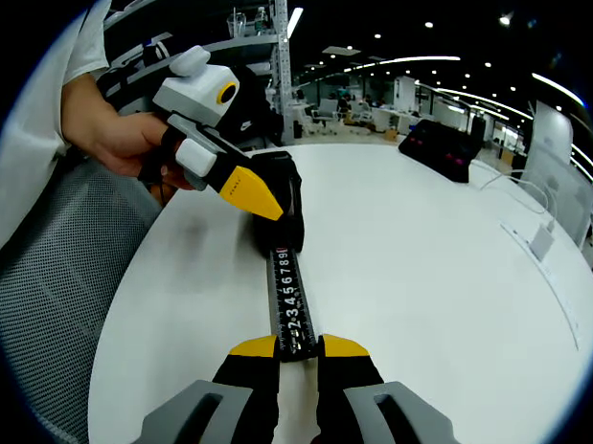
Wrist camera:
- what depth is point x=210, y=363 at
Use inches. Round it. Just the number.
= 4
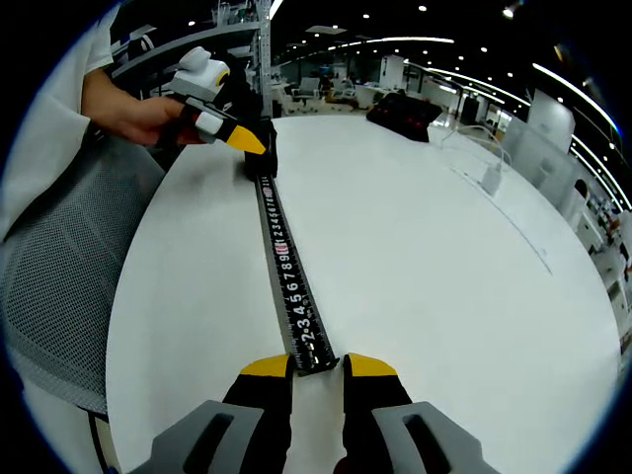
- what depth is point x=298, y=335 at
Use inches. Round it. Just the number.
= 5
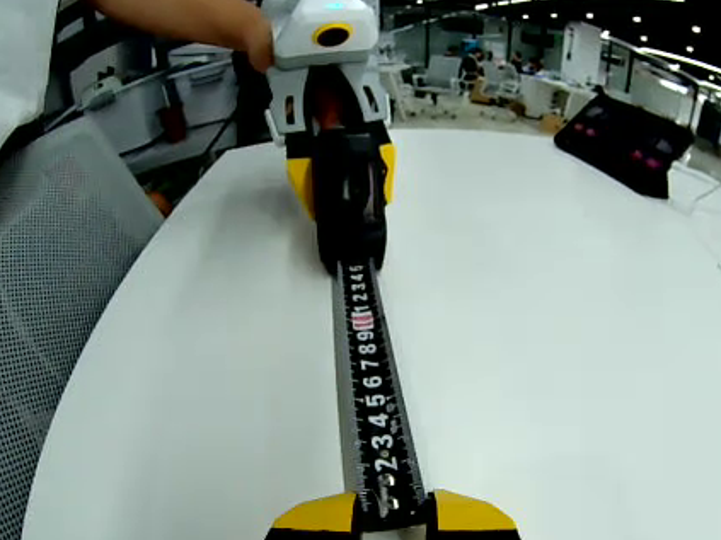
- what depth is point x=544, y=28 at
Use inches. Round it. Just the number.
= 166
